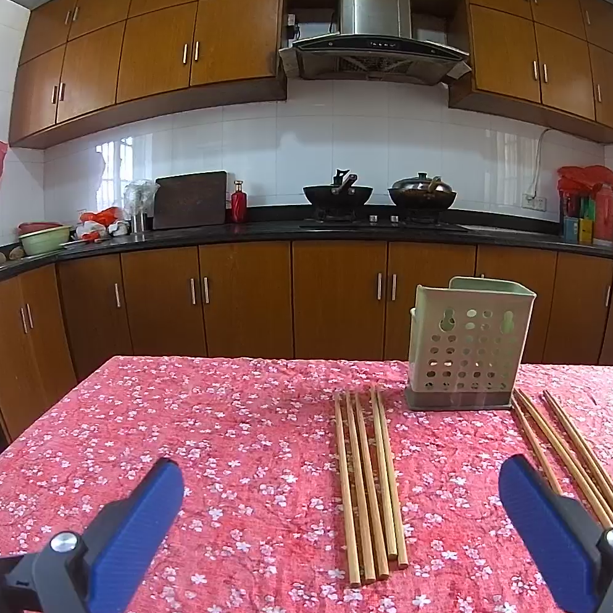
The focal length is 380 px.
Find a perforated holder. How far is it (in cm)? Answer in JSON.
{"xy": [470, 328], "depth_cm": 39.1}
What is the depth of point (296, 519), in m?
0.271
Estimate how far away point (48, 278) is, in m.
1.335
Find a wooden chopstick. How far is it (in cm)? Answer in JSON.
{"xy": [339, 431], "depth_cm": 38.2}
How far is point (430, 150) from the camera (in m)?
1.826
